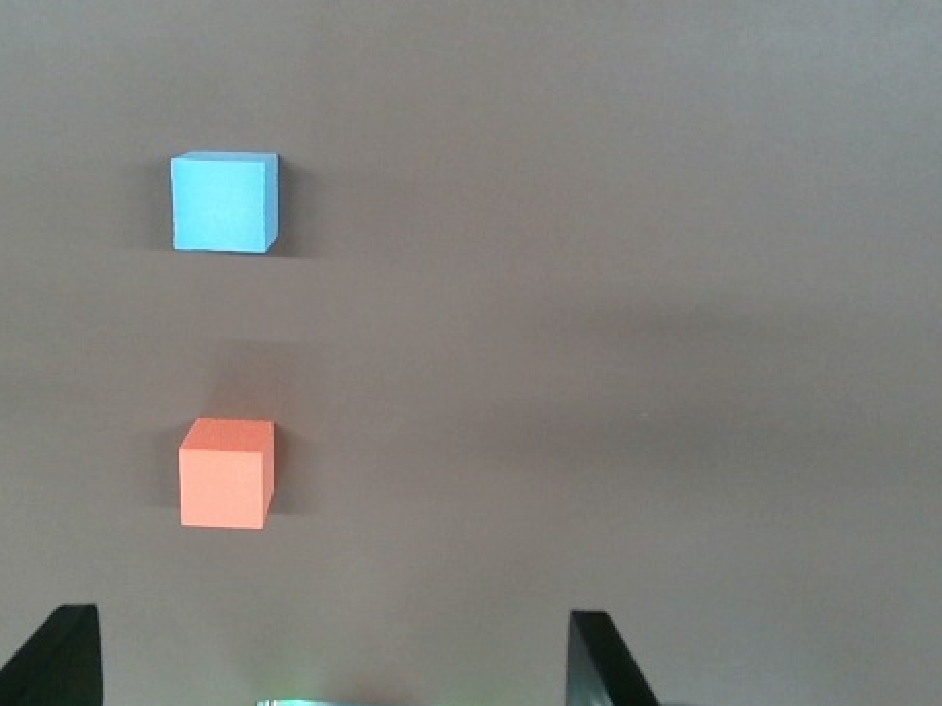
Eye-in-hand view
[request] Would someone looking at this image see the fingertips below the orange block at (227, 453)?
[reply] yes
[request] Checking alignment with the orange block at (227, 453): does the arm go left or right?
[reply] left
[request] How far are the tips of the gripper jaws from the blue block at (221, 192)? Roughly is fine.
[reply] roughly 39 centimeters
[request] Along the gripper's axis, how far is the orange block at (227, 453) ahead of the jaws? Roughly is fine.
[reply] roughly 40 centimeters
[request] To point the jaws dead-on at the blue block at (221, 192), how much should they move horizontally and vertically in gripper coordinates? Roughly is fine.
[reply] left 10 centimeters / up 11 centimeters
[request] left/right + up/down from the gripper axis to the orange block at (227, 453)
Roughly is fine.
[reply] left 11 centimeters / down 7 centimeters
